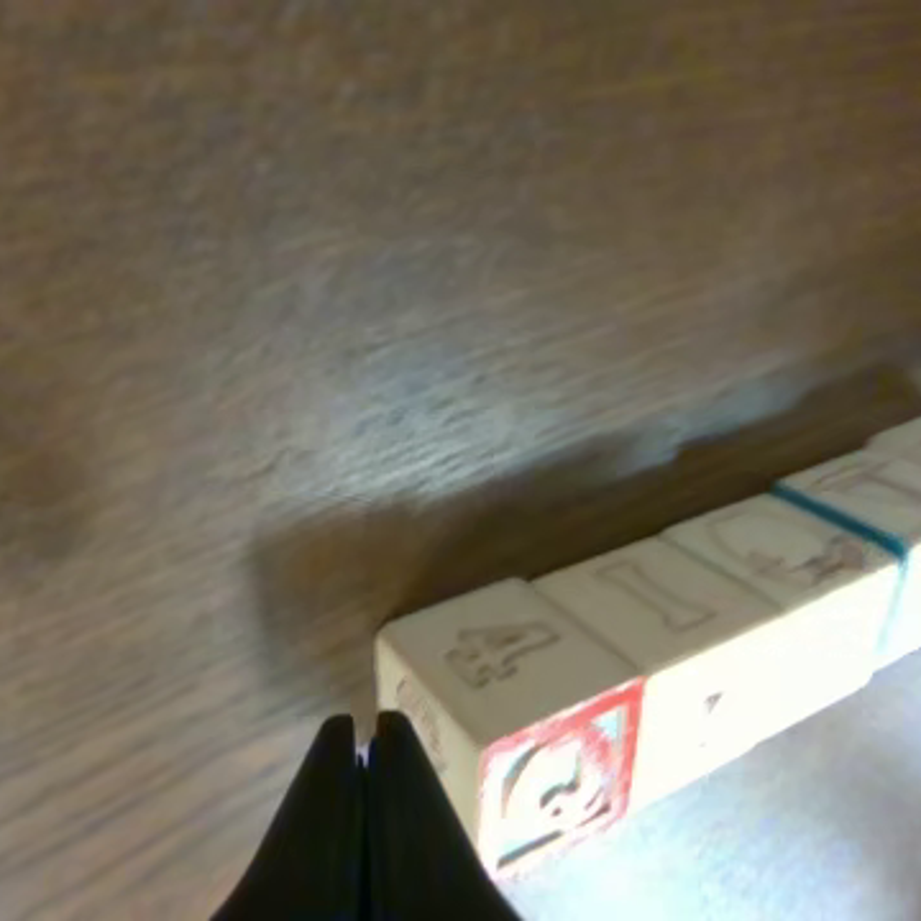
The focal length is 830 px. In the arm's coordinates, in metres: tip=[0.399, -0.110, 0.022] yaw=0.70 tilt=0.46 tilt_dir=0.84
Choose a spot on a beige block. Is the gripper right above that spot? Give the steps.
Beige block: pixel (515, 692)
Going straight down, the gripper lands at: (267, 611)
Gap right in the image ≈ 0.028 m
Gap up in the image ≈ -0.008 m
Image right, in the arm's axes = (cos(yaw), sin(yaw)) = (cos(0.70), sin(0.70)) = (0.765, 0.644)
Image up, in the arm's axes = (-sin(yaw), cos(yaw)) = (-0.644, 0.765)
Move = gap right · image right + gap up · image up = 0.028 · (0.765, 0.644) + (-0.008) · (-0.644, 0.765) = (0.027, 0.012) m
New position = tip + move = (0.399, -0.110) + (0.027, 0.012) = (0.426, -0.098) m
Length of the move = √(0.027² + 0.012²) = 0.030 m
Lined up (within 0.02 m)? 0.030 ≥ 0.02, so no
